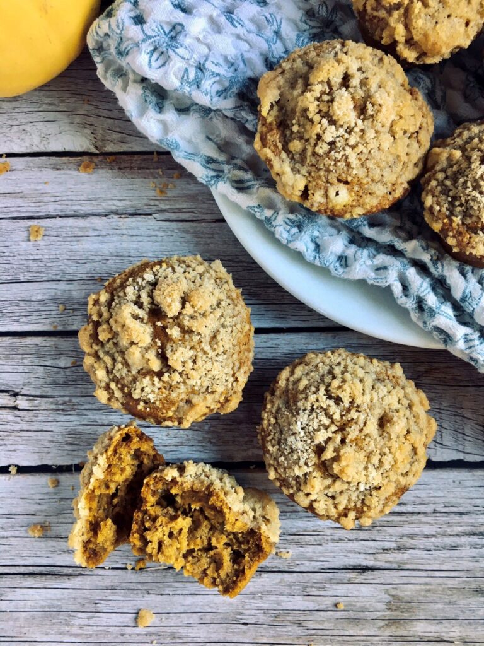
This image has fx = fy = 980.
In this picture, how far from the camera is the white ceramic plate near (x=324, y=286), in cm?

40.6 centimetres or so.

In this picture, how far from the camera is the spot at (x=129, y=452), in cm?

41.1 centimetres or so.

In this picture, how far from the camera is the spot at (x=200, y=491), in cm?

40.7 centimetres or so.

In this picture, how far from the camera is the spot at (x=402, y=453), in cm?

38.7 centimetres or so.

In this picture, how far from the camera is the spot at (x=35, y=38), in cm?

39.4 centimetres or so.

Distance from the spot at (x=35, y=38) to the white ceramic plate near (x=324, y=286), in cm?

Looks like 15.5 centimetres.

